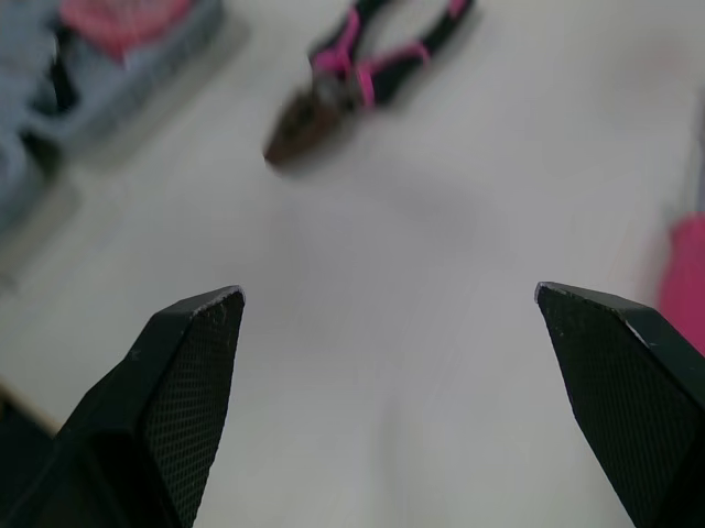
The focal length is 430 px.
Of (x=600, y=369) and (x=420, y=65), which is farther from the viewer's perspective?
(x=420, y=65)

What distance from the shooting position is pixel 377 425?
154mm

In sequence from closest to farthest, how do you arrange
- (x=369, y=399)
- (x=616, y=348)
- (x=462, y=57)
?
(x=616, y=348)
(x=369, y=399)
(x=462, y=57)

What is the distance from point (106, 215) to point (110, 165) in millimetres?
25

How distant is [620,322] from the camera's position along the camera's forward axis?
0.233 feet

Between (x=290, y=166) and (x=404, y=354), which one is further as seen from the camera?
(x=290, y=166)

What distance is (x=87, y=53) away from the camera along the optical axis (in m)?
0.206

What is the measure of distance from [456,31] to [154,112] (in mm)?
156

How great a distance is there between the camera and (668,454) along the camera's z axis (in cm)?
6.0

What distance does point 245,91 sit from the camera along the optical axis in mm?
208

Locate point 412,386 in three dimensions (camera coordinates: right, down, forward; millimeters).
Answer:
(20, 45, 160)

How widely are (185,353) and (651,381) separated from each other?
7.1 centimetres

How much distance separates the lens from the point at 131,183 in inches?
7.44

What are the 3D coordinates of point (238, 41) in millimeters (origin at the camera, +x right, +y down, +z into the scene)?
(-61, -116, 218)

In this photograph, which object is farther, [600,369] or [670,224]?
[670,224]

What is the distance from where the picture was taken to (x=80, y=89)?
0.651 ft

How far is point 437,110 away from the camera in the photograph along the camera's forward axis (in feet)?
0.669

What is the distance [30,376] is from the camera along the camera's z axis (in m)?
0.159

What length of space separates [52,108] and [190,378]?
19.4 cm

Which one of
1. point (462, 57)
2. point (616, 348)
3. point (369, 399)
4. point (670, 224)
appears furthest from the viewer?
point (462, 57)

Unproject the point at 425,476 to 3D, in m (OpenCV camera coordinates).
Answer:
(0.023, 0.072, 0.147)

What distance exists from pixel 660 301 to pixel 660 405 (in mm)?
131

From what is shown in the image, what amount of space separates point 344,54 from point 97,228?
0.136 metres
